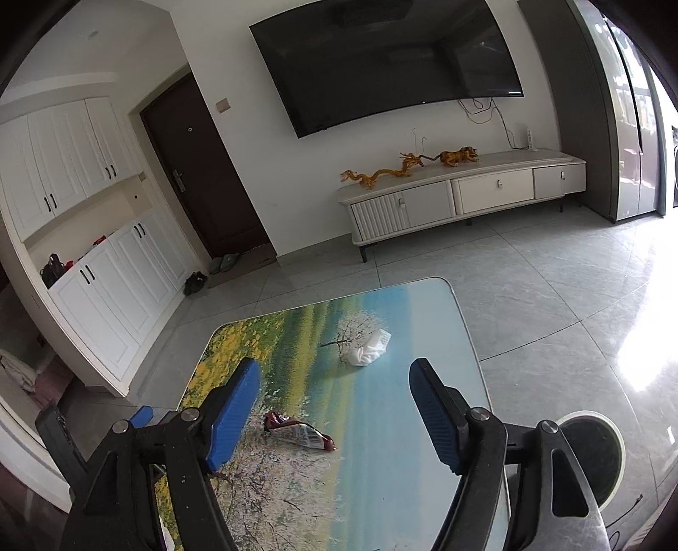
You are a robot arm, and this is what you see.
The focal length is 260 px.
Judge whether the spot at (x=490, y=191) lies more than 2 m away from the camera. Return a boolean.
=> False
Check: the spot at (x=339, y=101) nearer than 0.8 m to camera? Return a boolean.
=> False
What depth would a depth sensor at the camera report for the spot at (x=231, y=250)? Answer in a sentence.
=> Along the camera's viewing axis, the spot at (x=231, y=250) is 2.57 m out.
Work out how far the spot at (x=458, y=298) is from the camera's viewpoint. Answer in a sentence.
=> The depth of the spot at (x=458, y=298) is 1.08 m.
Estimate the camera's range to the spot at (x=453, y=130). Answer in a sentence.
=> The camera's distance to the spot at (x=453, y=130) comes out to 1.30 m.
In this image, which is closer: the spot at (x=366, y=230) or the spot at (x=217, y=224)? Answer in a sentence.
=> Measured from the camera, the closer of the spot at (x=366, y=230) and the spot at (x=217, y=224) is the spot at (x=366, y=230).
